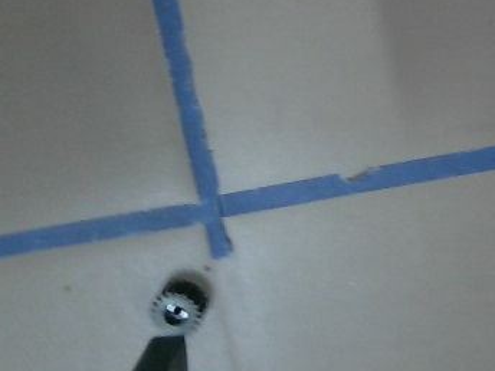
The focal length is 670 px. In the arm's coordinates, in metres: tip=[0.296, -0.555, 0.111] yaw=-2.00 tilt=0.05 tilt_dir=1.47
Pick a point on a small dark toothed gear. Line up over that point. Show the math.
Small dark toothed gear: pixel (179, 308)
Going straight down, the gripper lands at: (380, 209)
Offset right in the picture ≈ -0.087 m
Offset up in the picture ≈ -0.043 m
Picture right, in the arm's axes = (cos(yaw), sin(yaw)) = (cos(-2.00), sin(-2.00)) = (-0.416, -0.909)
Picture up, in the arm's axes = (-sin(yaw), cos(yaw)) = (0.909, -0.416)
Move = offset right * picture right + offset up * picture up = -0.087 * (-0.416, -0.909) + (-0.043) * (0.909, -0.416) = (-0.003, 0.097) m
Goal = tip + move = (0.296, -0.555) + (-0.003, 0.097) = (0.293, -0.458) m
Length of the move = sqrt((-0.003)^2 + 0.097^2) = 0.097 m
Lined up to begin with (within 0.02 m)? 0.097 >= 0.02, so no
